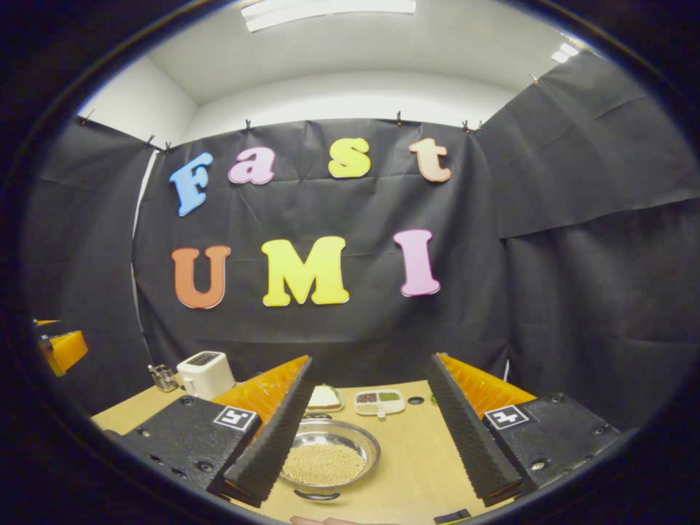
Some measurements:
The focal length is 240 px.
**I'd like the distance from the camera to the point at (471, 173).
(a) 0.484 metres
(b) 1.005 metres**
b

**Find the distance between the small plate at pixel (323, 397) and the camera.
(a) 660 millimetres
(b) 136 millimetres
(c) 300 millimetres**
a

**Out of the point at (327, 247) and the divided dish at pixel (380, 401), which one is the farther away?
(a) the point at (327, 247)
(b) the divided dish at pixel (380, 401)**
a

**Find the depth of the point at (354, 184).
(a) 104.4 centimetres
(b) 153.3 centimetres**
a

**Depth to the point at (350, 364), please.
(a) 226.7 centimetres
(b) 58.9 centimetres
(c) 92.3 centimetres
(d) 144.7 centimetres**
c

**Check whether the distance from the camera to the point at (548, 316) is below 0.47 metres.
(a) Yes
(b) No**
b

